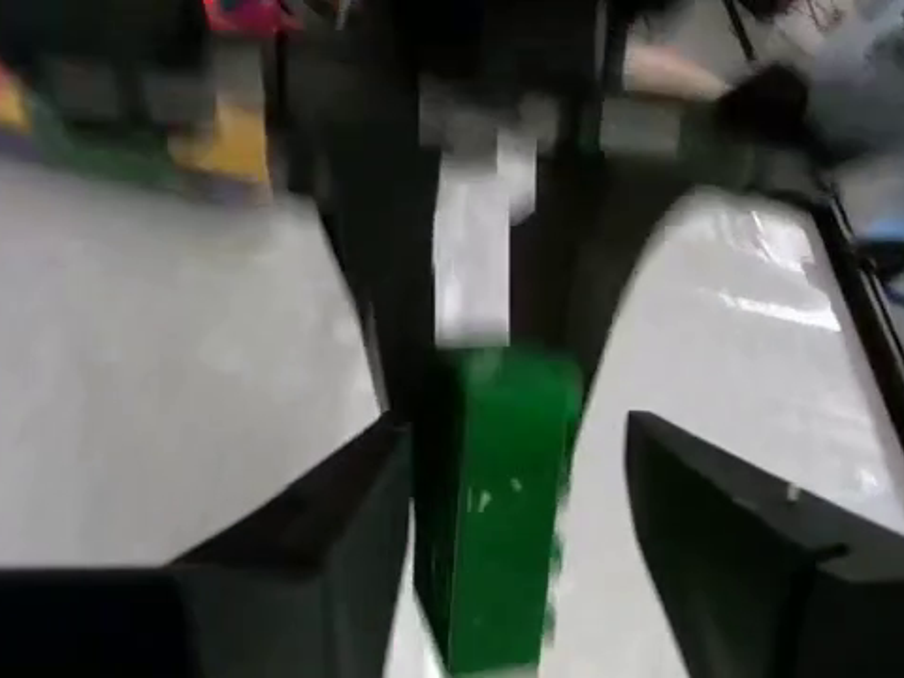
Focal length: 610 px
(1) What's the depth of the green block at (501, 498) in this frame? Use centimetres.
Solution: Approximately 12 centimeters.
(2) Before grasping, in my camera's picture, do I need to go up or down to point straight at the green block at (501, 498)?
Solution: Move the hand down.
